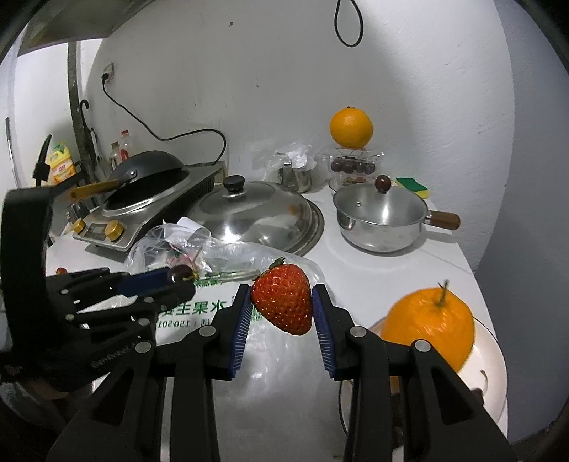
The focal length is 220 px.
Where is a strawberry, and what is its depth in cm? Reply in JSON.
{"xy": [281, 291], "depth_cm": 10.8}
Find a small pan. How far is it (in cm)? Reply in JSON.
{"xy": [380, 217], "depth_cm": 35.6}
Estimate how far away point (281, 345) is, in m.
0.216
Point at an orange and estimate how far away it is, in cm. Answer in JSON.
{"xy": [350, 125], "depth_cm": 38.4}
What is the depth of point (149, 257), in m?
0.307
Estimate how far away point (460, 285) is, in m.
0.236
